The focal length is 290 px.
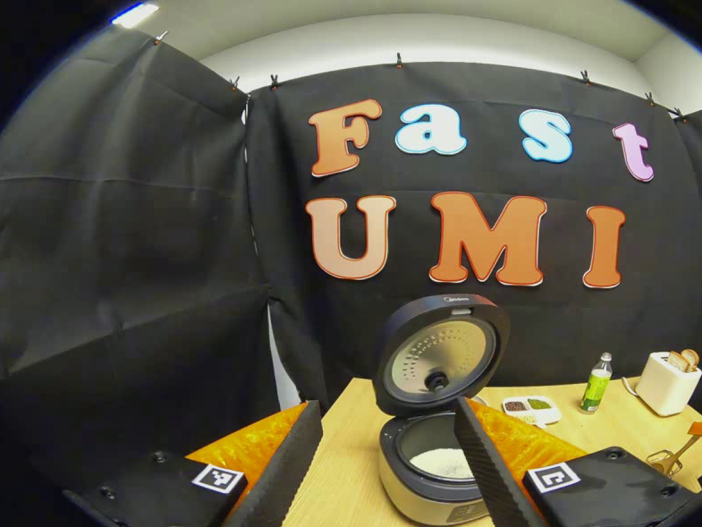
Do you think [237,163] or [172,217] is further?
[237,163]

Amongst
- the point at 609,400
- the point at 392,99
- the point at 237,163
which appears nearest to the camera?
the point at 609,400

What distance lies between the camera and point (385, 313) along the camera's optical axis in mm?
919

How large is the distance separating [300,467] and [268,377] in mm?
1087

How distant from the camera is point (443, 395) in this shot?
413mm

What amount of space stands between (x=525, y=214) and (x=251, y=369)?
43.16 inches

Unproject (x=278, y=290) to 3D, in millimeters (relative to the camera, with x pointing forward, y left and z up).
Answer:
(1066, 279, -113)

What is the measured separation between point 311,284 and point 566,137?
43.18 inches

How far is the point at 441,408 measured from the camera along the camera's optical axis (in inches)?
16.26

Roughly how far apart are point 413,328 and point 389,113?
2.686ft

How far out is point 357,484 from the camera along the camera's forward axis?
1.301ft

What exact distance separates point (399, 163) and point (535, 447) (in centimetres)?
88.3

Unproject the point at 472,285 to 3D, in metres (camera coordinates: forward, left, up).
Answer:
(0.782, -0.356, -0.072)

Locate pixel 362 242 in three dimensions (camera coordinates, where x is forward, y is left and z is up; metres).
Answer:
(0.921, -0.037, 0.079)

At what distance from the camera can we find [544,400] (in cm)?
58.1

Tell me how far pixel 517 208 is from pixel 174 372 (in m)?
1.10

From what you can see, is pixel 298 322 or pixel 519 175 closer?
pixel 519 175

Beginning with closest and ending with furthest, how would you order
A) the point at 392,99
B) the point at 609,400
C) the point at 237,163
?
1. the point at 609,400
2. the point at 392,99
3. the point at 237,163

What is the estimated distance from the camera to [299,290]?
107.2cm

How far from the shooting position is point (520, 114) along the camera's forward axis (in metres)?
0.69

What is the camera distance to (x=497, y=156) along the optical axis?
733 mm

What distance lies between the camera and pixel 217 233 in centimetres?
86.9

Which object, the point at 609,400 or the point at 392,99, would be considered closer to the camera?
the point at 609,400
